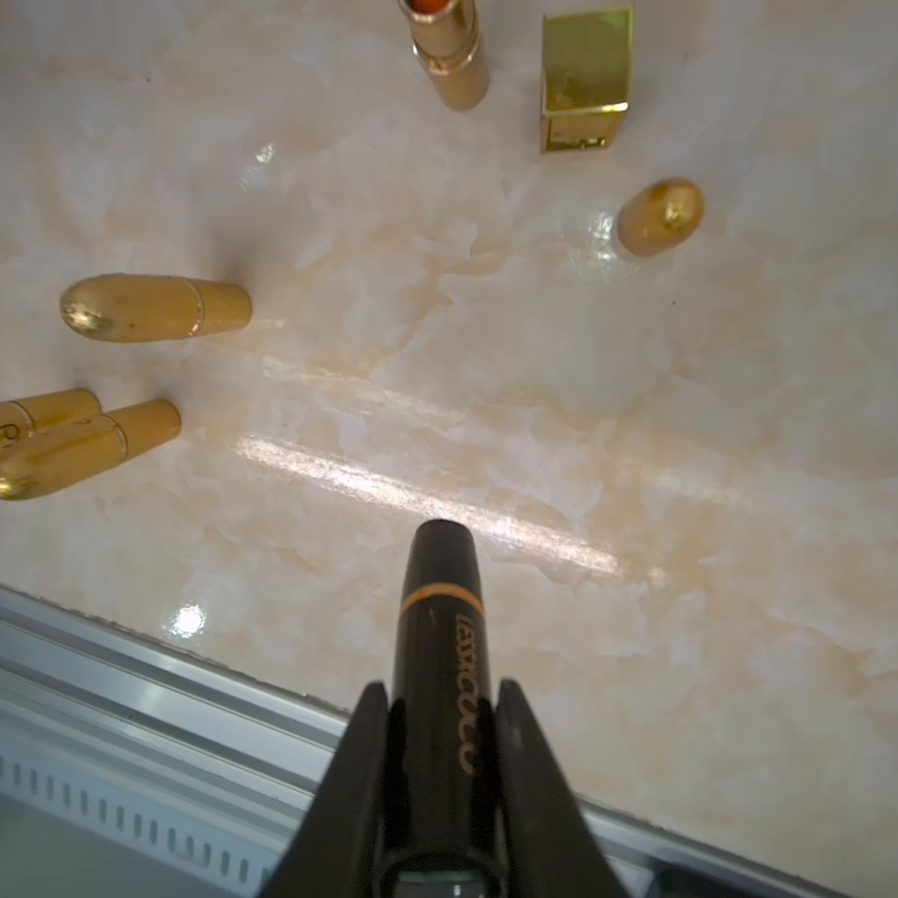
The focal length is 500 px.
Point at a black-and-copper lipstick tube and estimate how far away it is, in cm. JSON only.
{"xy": [439, 796], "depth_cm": 6.9}
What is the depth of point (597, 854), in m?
0.060
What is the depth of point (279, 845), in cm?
26.1
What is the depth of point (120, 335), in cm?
14.3
